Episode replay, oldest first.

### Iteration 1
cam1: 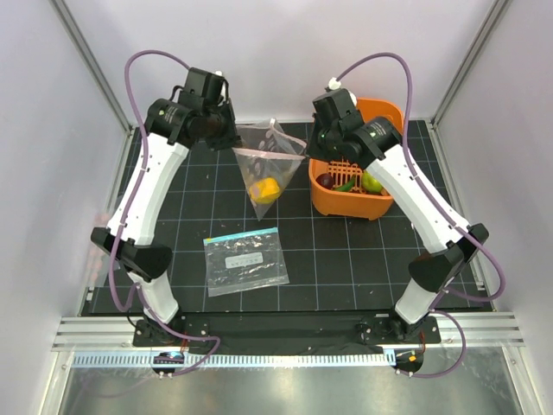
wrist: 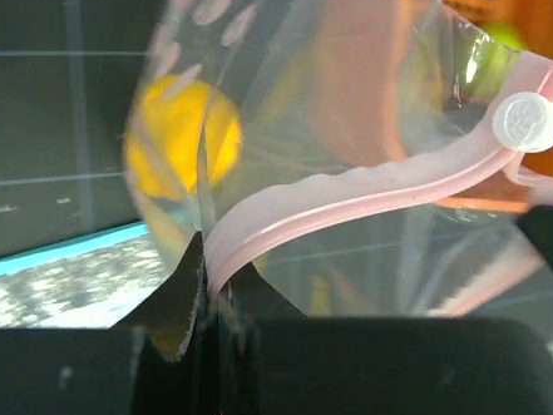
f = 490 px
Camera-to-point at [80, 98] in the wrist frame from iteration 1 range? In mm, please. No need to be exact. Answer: Maybe 410 millimetres.
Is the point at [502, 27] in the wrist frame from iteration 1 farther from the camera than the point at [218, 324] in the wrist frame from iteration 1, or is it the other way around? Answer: The point at [502, 27] in the wrist frame from iteration 1 lies farther out.

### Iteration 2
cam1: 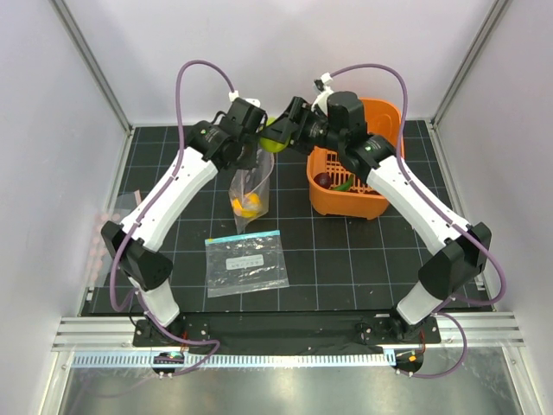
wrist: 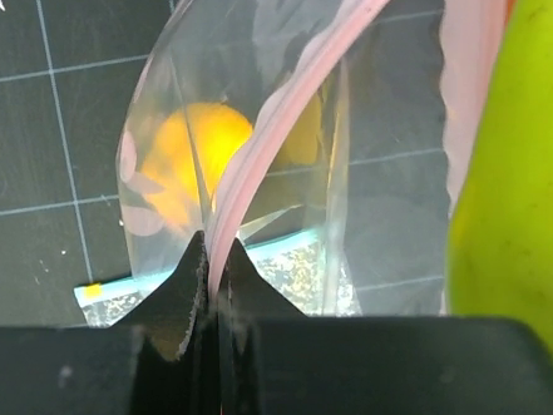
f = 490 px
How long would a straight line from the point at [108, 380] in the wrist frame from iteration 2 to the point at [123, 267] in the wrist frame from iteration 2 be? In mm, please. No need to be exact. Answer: Around 394 millimetres.
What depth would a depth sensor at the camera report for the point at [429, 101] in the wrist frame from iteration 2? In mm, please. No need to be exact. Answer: It's roughly 402 millimetres from the lens.
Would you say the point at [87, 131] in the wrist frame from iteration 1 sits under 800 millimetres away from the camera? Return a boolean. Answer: True
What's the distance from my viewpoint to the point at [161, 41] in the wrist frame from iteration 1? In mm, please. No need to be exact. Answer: The point at [161, 41] in the wrist frame from iteration 1 sits about 424 millimetres away.
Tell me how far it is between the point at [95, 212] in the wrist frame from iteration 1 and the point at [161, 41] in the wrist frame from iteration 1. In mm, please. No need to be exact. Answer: The distance is about 166 millimetres.
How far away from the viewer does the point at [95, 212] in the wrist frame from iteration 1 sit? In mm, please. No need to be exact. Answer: Estimated at 436 millimetres.
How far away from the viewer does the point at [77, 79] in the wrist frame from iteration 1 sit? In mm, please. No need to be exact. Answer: Looks like 405 millimetres.
